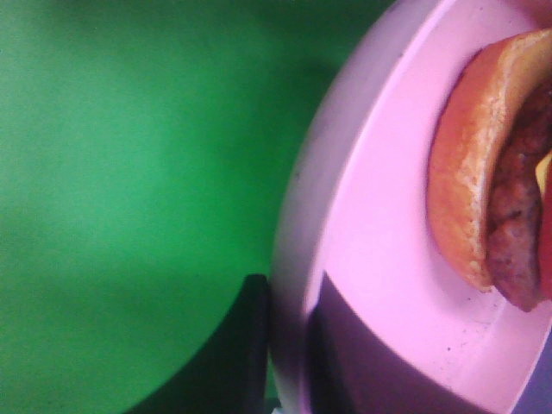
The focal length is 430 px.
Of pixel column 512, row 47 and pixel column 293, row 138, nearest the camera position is pixel column 512, row 47.
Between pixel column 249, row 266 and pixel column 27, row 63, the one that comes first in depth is pixel column 27, row 63.
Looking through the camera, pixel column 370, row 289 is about fifteen centimetres away.
